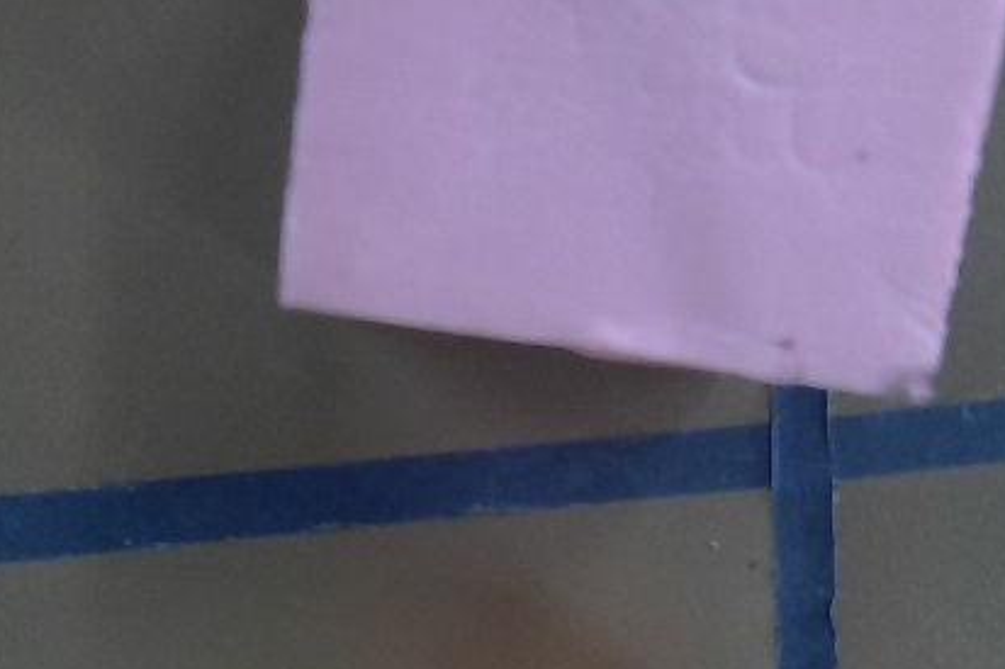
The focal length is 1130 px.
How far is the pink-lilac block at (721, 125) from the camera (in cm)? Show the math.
Real size ≈ 6.3 cm
Edge pixels: (300, 80), (982, 153)
Size in pixels = √((982 - 300)² + (153 - 80)²) = 686 px
Distance from the camera = focal length × real size / size in pixels = 1130 × 6.3 / 686 = 10.4 cm
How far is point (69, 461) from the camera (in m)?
0.158
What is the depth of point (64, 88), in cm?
14.9
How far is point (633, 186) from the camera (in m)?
0.104
